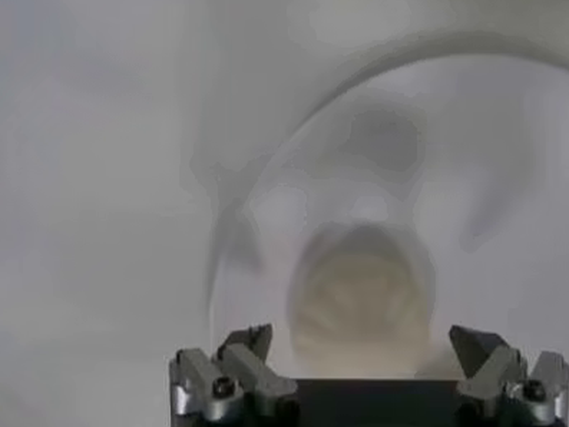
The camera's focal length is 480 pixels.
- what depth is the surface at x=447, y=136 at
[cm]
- It's roughly 27.8 centimetres from the lens.
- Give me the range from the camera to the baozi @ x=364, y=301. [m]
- Its depth is about 0.274 metres.
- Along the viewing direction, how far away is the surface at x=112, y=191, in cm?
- The camera is 28.5 centimetres from the surface at x=112, y=191.
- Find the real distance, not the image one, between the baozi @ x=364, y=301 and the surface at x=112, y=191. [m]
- Best guess: 0.159 metres.
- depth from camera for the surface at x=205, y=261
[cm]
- Roughly 28.5 centimetres.
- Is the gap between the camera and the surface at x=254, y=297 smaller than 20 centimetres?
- Nope.
